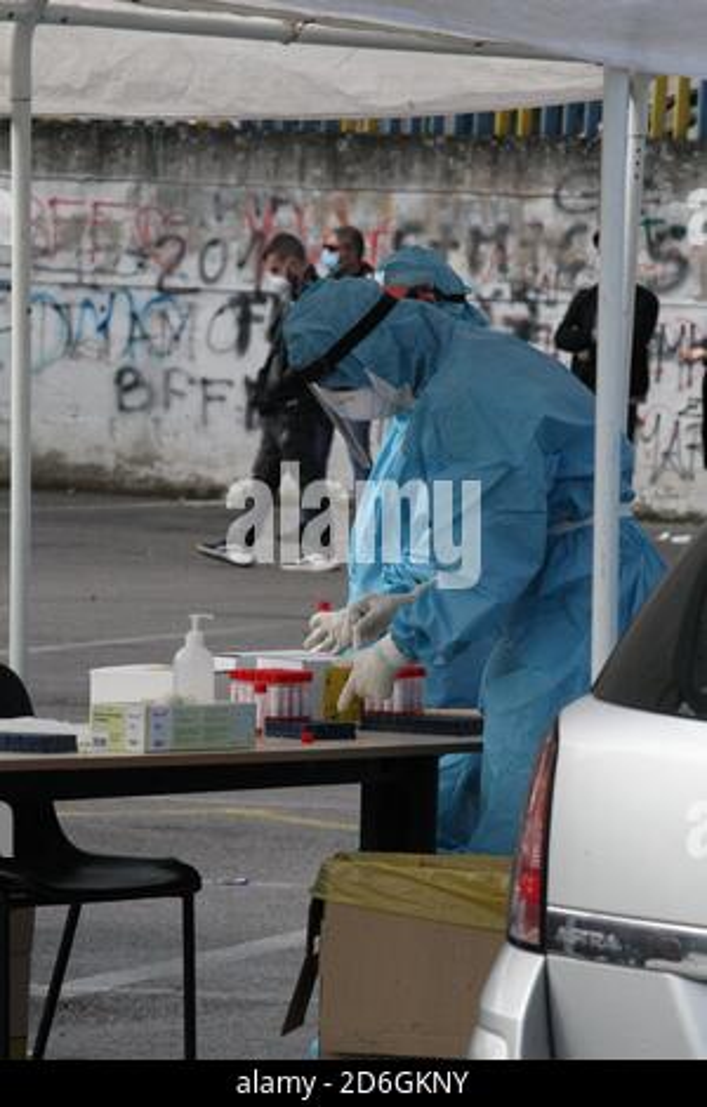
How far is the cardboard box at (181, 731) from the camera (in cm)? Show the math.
Edges: (87, 730), (256, 724)
True span ≈ 33.9 cm
Span in pixels = √((256 - 87)² + (730 - 724)²) = 169 px
Focal length ≈ 6080 px
Depth = focal length · true span / span in pixels = 6080 · 33.9 / 169 = 1219.6 cm
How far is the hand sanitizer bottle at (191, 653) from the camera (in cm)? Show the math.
Edges: (193, 614), (196, 704)
True span ≈ 18.9 cm
Span in pixels = √((196 - 193)² + (704 - 614)²) = 90 px
Depth = focal length · true span / span in pixels = 6080 · 18.9 / 90 = 1276.8 cm
